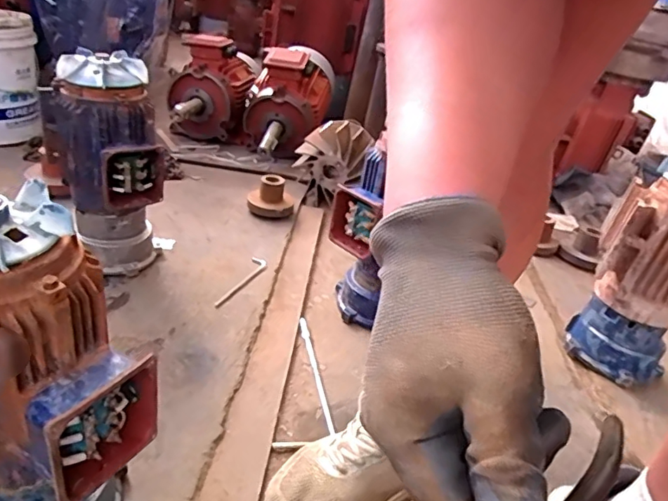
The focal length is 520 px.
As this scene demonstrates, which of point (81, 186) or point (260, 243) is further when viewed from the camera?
point (260, 243)

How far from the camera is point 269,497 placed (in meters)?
0.606

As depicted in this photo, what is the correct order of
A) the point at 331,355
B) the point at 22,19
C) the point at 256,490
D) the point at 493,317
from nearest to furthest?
the point at 493,317 → the point at 256,490 → the point at 331,355 → the point at 22,19

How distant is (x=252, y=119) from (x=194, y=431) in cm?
129.1

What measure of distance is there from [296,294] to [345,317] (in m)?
0.116

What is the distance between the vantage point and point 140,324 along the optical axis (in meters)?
0.882

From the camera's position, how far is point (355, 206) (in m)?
0.898

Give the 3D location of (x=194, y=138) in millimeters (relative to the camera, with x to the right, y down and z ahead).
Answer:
(-510, -405, 1860)

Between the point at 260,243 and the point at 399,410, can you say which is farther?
the point at 260,243

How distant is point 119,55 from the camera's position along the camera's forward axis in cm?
91.8

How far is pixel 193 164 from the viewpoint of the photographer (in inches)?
65.63

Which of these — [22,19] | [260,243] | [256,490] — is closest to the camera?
[256,490]

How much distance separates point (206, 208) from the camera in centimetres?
136.2

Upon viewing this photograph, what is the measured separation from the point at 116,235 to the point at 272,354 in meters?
0.390

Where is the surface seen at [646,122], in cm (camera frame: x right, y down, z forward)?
(99.2, -40.7, 175.5)

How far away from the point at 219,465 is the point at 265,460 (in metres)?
0.063

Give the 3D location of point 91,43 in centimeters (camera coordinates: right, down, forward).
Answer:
(-96.8, -82.7, 201.7)

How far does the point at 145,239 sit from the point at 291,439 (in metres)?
0.544

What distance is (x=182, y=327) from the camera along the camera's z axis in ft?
2.945

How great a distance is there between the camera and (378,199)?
0.861 meters

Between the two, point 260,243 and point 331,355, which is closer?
point 331,355

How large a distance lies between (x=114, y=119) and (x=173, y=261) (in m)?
0.340

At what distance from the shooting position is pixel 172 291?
99.4cm
